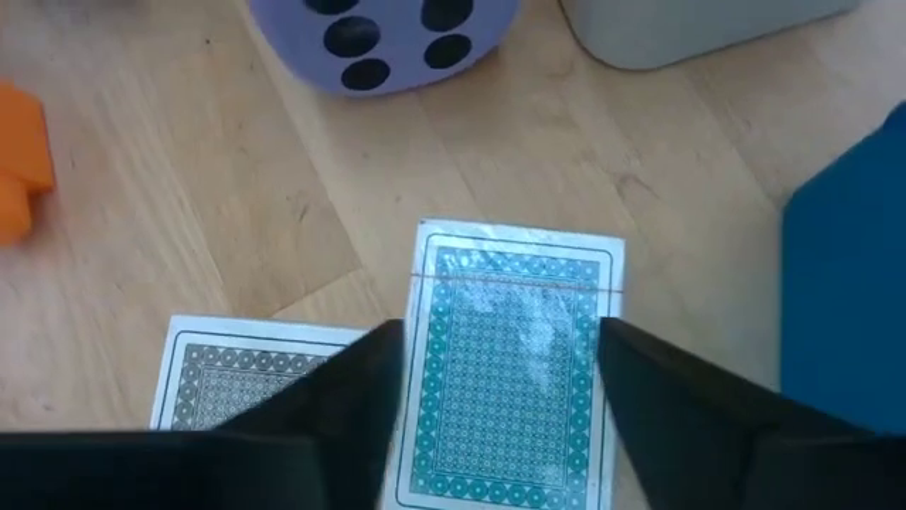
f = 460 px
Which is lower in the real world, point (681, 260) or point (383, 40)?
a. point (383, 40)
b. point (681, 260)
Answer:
b.
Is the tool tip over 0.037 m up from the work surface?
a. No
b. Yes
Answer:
b.
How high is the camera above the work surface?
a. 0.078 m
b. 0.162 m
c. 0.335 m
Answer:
b.
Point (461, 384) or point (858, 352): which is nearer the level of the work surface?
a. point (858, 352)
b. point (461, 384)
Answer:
b.
